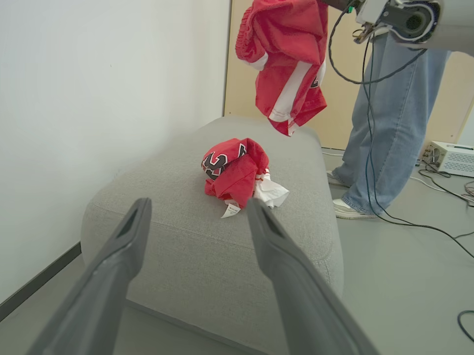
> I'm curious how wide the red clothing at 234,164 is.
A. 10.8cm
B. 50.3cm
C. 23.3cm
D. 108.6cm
A.
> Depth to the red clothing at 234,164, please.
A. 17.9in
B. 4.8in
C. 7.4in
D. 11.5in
A.
